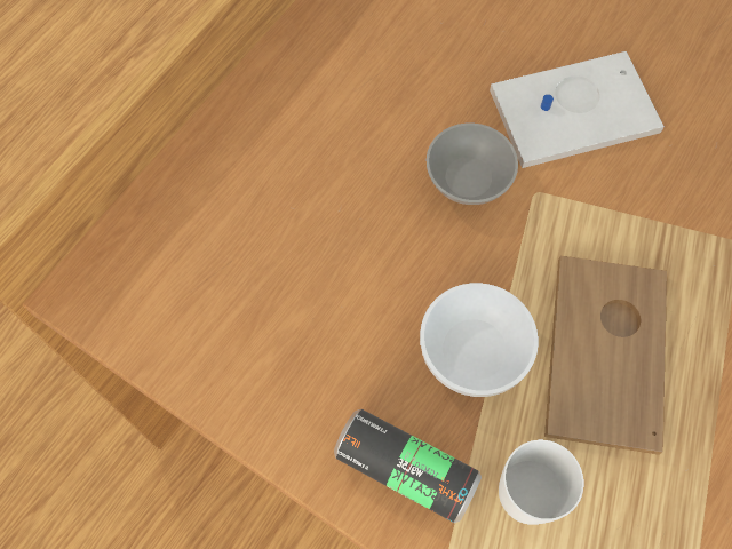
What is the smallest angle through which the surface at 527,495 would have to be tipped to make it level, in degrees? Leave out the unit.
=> 0
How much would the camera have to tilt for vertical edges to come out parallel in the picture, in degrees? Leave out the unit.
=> 67
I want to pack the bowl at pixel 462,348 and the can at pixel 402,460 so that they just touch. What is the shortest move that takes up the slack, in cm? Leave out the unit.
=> 5.9
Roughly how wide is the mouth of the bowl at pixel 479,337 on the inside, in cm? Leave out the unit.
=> 10.9
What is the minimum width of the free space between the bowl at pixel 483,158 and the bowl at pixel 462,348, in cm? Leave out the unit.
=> 9.4
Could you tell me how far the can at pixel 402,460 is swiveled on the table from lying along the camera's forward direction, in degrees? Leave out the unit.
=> 62
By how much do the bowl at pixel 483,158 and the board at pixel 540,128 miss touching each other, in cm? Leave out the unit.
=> 2.0
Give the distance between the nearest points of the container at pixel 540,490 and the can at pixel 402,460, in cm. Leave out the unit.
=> 1.8
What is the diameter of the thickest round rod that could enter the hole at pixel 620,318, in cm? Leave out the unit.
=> 4.2
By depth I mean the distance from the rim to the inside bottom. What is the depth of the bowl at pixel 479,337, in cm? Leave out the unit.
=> 3.8
